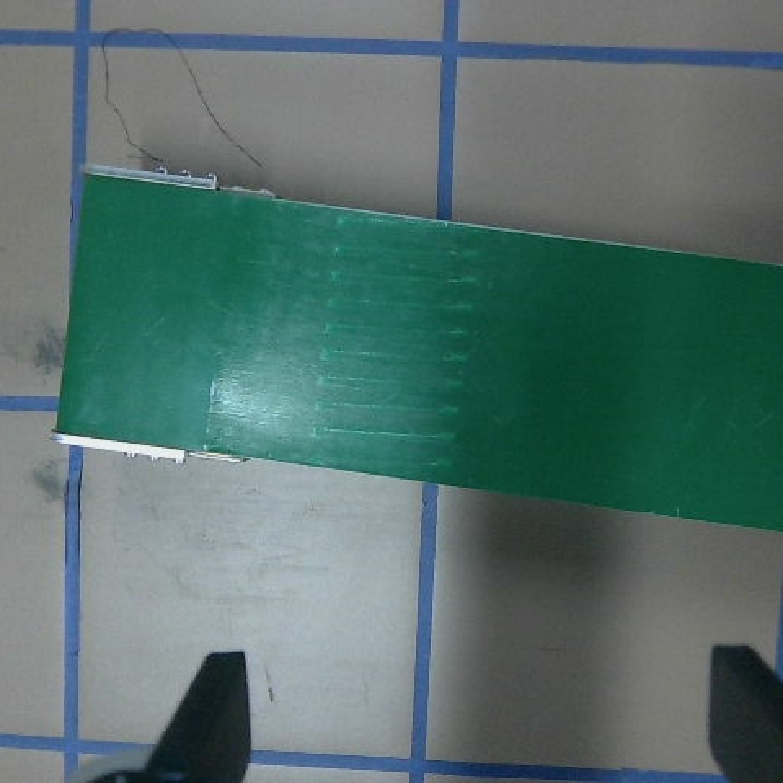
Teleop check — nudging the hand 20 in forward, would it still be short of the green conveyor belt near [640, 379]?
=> no
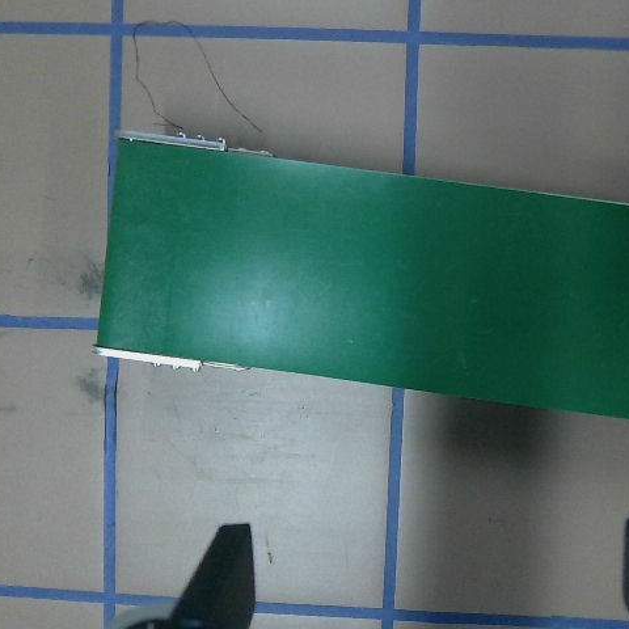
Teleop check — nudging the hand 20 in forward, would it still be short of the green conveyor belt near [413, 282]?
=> no
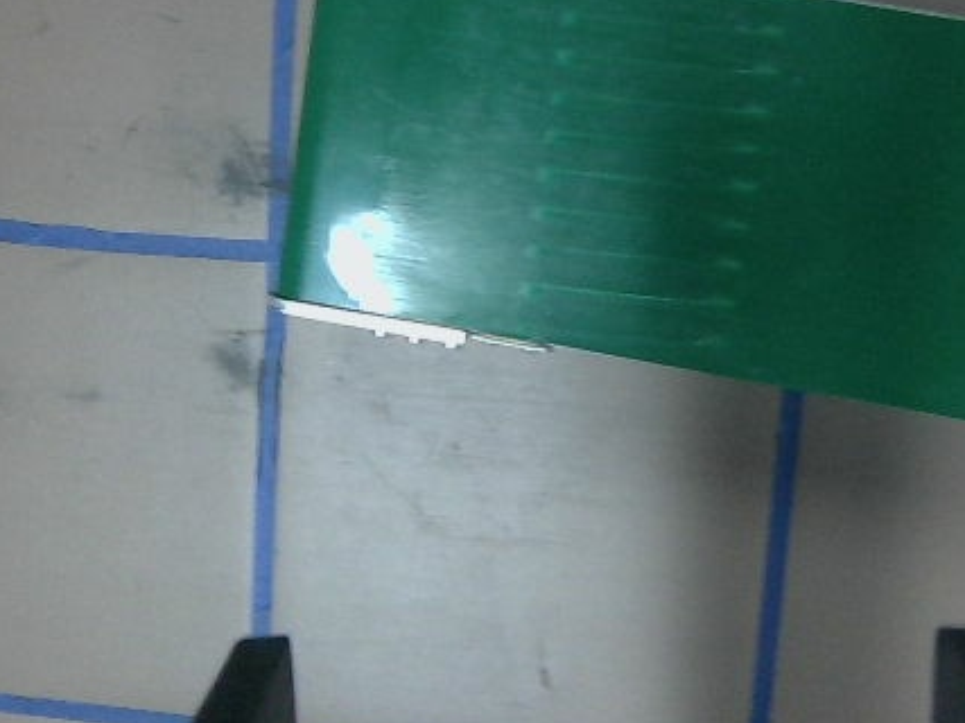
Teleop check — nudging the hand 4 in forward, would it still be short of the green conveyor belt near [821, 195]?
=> yes
